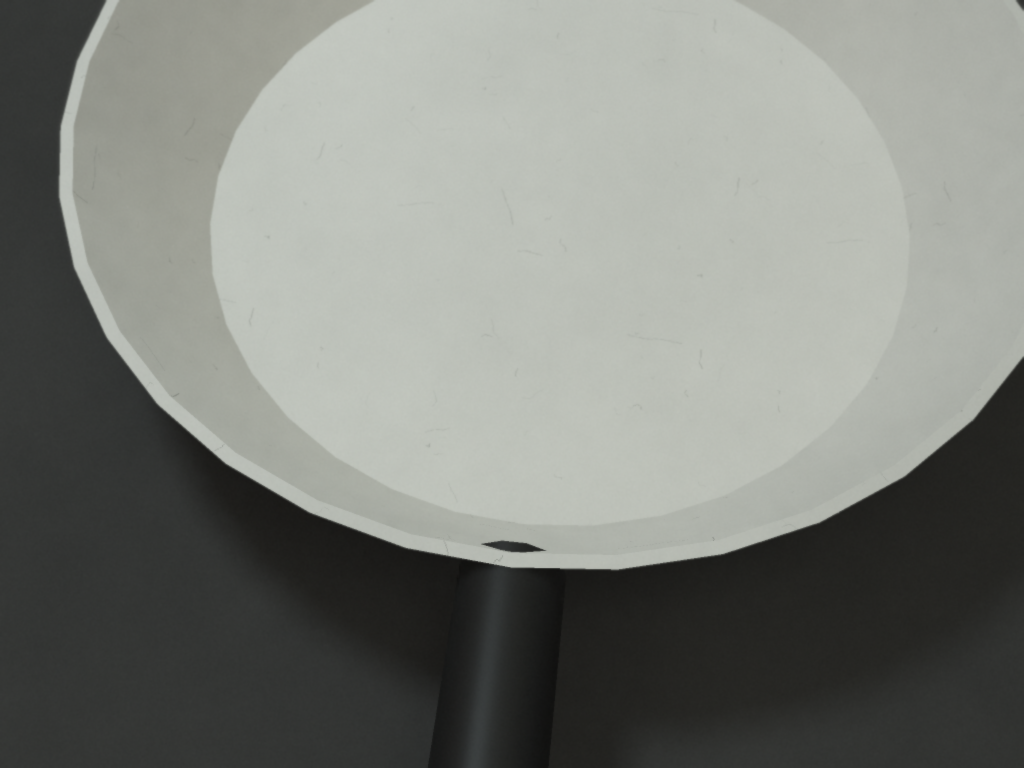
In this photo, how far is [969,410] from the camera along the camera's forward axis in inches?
10.60

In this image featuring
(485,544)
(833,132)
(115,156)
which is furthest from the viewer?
(833,132)

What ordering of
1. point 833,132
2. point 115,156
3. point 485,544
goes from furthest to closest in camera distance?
point 833,132 > point 115,156 > point 485,544

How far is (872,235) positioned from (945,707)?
125mm

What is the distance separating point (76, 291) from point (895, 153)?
223 mm

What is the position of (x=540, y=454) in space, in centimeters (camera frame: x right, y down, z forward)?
(0.7, 1.7, 31.0)

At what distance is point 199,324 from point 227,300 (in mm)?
19

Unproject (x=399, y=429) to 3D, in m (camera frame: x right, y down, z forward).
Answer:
(-0.027, 0.011, 0.313)

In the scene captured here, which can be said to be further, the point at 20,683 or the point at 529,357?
the point at 529,357

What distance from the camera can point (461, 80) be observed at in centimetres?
36.9

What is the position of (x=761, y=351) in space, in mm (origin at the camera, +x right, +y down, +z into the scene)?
(63, -8, 324)

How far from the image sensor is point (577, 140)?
358 mm

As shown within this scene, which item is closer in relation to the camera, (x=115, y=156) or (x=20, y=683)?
(x=20, y=683)

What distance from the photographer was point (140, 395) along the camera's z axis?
0.32 m

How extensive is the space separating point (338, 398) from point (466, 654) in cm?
9.5

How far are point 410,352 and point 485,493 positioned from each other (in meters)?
0.04

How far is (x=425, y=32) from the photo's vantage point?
1.239 feet

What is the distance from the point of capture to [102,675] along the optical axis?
0.29 meters

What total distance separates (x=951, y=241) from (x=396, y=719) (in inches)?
7.06

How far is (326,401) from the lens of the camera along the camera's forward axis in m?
0.32

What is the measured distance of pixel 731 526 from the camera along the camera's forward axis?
265 mm

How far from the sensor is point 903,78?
352mm
